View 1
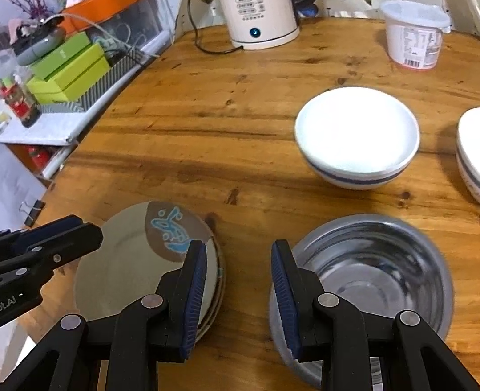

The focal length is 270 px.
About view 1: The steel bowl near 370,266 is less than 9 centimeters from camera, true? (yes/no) No
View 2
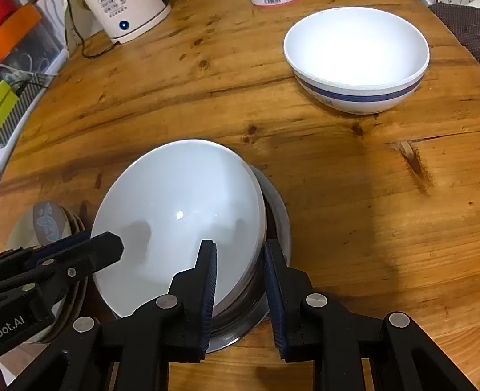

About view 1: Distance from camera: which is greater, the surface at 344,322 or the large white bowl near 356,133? The large white bowl near 356,133 is the farther one.
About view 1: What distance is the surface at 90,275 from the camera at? Somewhere near 23.3 centimeters.
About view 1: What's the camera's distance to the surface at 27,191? 95.9 centimeters from the camera.
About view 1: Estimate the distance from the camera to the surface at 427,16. The surface at 427,16 sits about 26.4 centimeters away.
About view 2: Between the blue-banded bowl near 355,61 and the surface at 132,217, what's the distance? Just about 21.4 centimeters.
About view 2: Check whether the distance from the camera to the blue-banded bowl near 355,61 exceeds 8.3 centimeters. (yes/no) Yes
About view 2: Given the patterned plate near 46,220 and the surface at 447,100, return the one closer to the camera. I'd say the surface at 447,100.
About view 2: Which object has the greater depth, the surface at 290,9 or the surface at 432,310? The surface at 290,9, by depth.
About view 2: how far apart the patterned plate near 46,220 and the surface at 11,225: approx 16.3 centimeters
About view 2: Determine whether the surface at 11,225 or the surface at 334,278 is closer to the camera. The surface at 334,278, by the look of it.
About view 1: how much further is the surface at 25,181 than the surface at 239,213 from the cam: Around 68.1 centimeters deeper.
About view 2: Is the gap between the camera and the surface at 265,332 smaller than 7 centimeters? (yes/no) No
